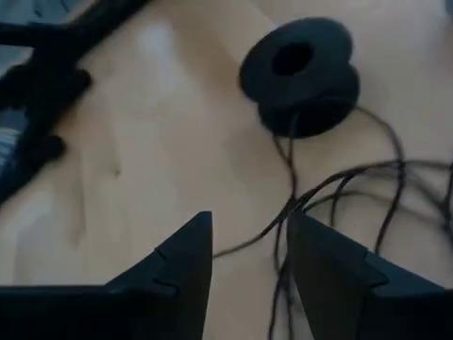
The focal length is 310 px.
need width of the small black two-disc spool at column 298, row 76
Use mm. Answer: Approximately 58 millimeters
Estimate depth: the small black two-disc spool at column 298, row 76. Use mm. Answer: Approximately 170 millimeters
